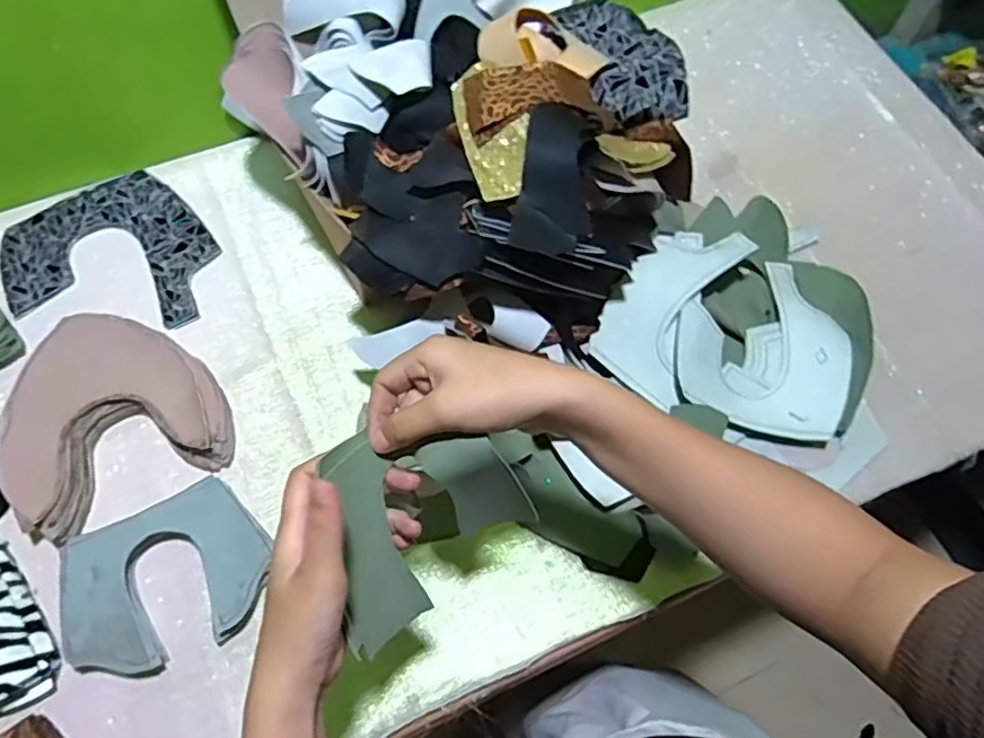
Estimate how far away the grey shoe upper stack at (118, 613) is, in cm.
52.1
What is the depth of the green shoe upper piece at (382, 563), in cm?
38.2
